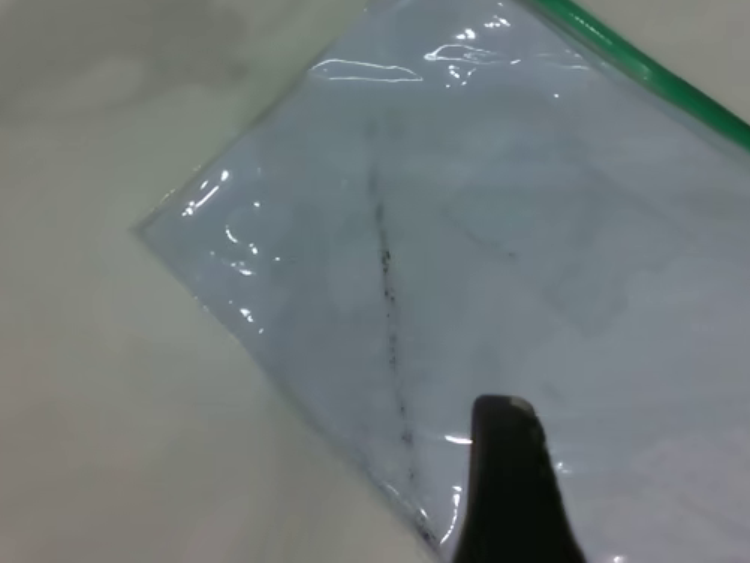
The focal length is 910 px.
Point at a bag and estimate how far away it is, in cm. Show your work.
Pixel: (494, 234)
Edges: (375, 483), (724, 109)
Size in the image = sqrt((724 - 375)^2 + (483 - 109)^2) = 512 px
Actual size ≈ 22.5 cm
Depth = focal length * actual size / size in the image = 910 * 22.5 / 512 = 40.0 cm
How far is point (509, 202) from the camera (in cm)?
41.6
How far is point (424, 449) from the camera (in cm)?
37.8
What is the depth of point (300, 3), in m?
0.494
